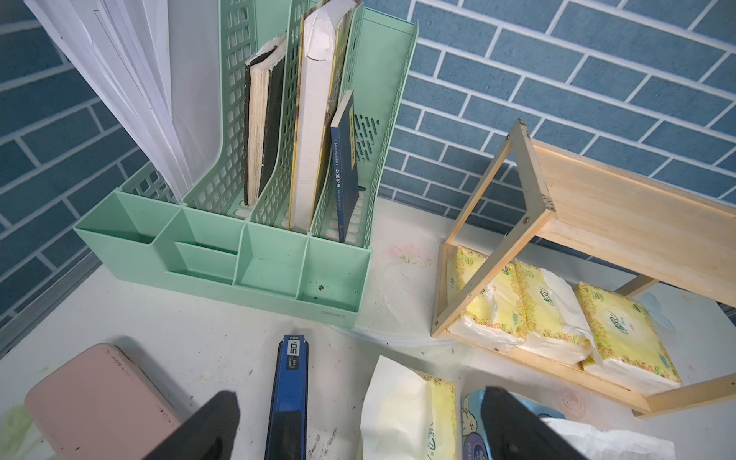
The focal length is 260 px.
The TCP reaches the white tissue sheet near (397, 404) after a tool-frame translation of 39 mm to the right, 171 mm down and 108 mm forward.
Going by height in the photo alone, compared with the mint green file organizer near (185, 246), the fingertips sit lower.
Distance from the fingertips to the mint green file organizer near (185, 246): 321 mm.
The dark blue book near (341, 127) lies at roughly 334 mm from the camera.
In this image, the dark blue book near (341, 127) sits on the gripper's left.
